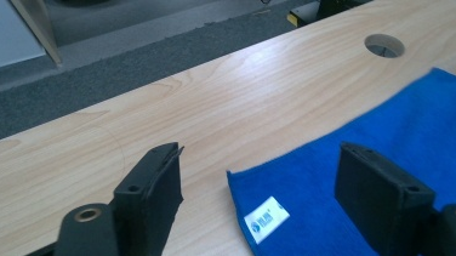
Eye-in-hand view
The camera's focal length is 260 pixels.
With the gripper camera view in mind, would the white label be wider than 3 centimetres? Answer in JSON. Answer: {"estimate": false}
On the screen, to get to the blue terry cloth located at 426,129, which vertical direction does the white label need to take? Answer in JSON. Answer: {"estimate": "up"}
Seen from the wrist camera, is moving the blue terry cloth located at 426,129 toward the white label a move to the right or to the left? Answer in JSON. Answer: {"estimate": "left"}
